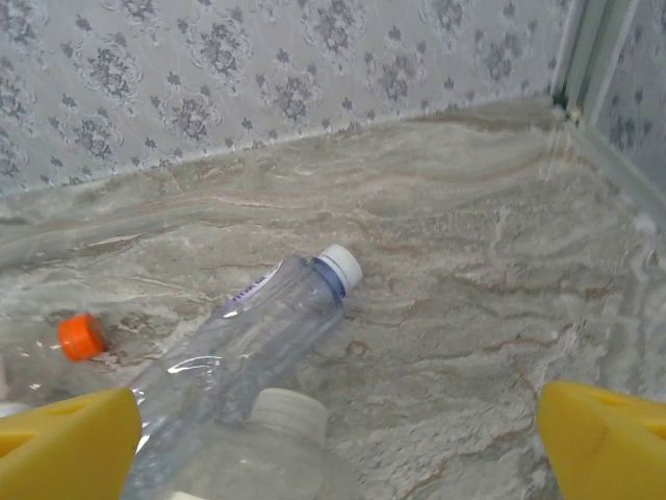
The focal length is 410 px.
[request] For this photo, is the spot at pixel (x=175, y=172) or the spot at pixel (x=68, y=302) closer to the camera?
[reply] The spot at pixel (x=68, y=302).
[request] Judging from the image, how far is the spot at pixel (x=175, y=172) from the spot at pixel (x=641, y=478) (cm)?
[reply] About 45.7 cm.
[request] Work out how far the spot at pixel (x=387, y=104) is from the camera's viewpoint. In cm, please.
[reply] About 46.2 cm.
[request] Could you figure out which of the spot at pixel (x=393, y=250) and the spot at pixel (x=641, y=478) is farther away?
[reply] The spot at pixel (x=393, y=250).
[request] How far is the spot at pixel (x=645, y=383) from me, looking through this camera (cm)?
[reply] About 22.3 cm.
